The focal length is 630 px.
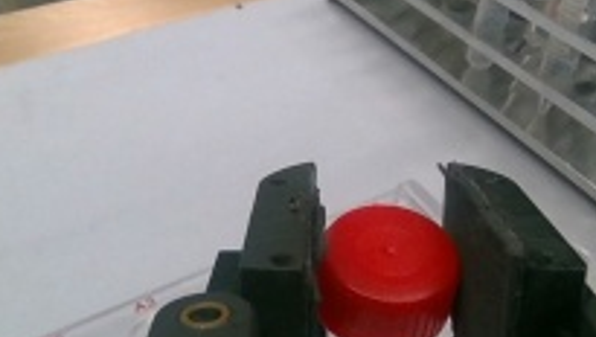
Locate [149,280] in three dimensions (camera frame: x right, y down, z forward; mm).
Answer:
(-60, 46, 256)

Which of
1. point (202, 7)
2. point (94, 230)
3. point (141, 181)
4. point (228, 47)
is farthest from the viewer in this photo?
point (202, 7)

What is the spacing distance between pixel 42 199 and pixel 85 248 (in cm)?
3.9

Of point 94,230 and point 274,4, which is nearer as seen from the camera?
point 94,230

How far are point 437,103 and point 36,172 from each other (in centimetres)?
21.2

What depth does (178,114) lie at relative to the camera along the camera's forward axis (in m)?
0.338

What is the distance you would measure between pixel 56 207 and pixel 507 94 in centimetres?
22.5

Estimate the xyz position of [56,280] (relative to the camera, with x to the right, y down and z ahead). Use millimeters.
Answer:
(-98, 46, 255)

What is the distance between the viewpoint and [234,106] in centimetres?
34.5

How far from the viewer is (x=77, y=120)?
1.093ft

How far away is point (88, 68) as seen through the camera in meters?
0.369

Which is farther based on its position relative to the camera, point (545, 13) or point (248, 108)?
point (248, 108)

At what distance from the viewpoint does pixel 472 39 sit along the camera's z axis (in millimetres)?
325

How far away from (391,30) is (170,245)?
0.197 meters

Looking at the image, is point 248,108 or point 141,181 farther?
point 248,108

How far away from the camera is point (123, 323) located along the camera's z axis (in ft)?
0.523

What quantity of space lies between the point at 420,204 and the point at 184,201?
5.25 inches

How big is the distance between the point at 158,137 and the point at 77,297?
102 mm

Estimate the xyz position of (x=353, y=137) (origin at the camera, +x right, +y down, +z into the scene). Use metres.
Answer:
(0.029, -0.015, 0.327)

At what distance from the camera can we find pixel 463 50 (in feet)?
1.157

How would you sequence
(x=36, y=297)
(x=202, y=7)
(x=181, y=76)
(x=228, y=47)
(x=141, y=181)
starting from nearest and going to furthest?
(x=36, y=297)
(x=141, y=181)
(x=181, y=76)
(x=228, y=47)
(x=202, y=7)

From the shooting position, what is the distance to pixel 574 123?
29.0cm

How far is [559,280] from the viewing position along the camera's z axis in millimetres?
74
